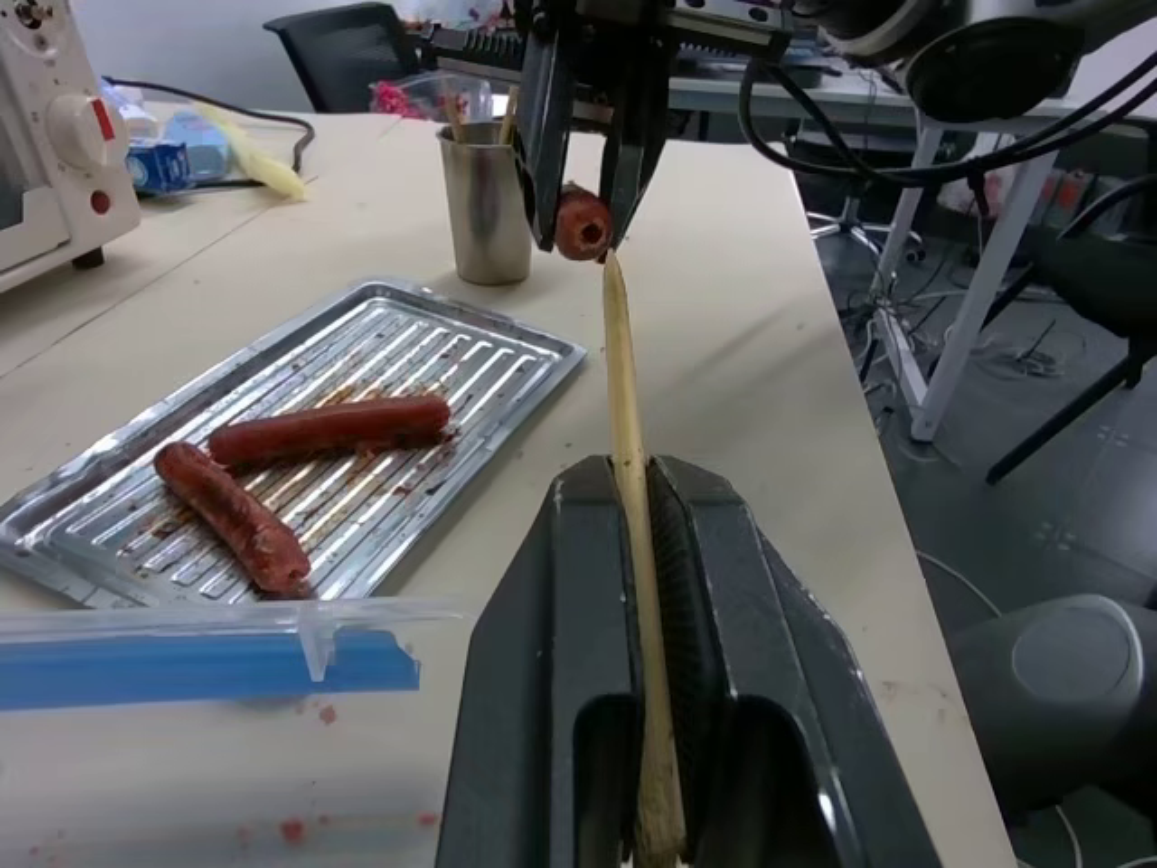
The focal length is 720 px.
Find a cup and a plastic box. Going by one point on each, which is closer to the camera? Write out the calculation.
Cup: pixel (483, 194), depth ≈ 40.7 cm
Plastic box: pixel (272, 733), depth ≈ 18.2 cm
Comparison: 18.2 < 40.7
Closer to the camera: plastic box
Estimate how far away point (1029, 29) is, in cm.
28.2
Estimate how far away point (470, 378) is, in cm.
33.7
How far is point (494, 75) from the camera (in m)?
0.235
